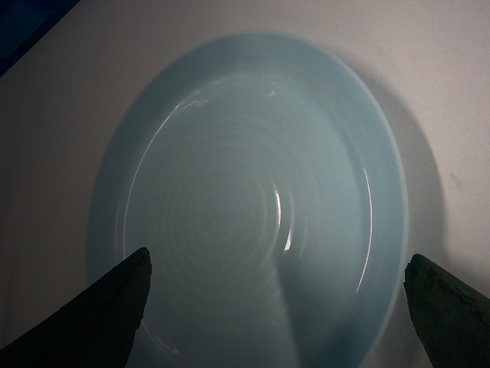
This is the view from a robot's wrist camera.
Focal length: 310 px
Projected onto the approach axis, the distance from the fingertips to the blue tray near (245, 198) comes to 5 cm.
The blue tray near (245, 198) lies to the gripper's left.
